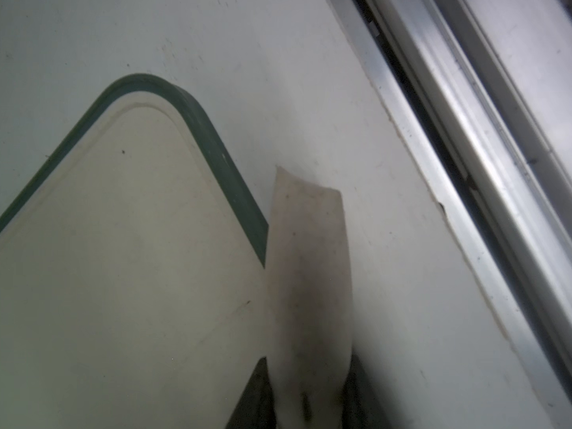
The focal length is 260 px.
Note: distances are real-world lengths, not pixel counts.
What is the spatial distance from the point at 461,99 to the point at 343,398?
0.090m

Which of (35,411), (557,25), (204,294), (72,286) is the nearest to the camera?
(557,25)

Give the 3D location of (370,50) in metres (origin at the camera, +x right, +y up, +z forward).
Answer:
(0.030, 0.054, 0.091)

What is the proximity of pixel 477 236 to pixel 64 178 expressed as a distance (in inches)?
7.21

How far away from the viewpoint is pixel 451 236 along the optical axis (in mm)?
82

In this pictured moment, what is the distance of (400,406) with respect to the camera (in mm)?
90

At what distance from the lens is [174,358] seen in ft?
0.400

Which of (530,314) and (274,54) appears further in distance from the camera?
(274,54)

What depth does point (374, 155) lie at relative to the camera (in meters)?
0.091

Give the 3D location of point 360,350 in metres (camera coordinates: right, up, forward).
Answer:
(0.028, -0.047, 0.094)

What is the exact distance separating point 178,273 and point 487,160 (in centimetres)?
12.1

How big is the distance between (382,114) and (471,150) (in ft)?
0.101

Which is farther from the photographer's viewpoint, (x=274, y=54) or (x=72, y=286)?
(x=72, y=286)

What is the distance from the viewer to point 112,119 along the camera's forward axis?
0.129 meters

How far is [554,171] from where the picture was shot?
0.236 feet

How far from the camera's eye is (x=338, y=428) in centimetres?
6.3

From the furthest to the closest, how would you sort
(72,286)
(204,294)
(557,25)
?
(72,286)
(204,294)
(557,25)

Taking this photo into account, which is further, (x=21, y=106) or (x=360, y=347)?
(x=21, y=106)

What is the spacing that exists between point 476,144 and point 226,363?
0.120 metres

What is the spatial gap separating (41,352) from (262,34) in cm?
19.3

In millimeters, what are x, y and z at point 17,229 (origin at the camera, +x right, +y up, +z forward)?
(-146, -8, 162)

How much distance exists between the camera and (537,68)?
72 mm

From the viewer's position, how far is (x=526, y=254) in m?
0.074
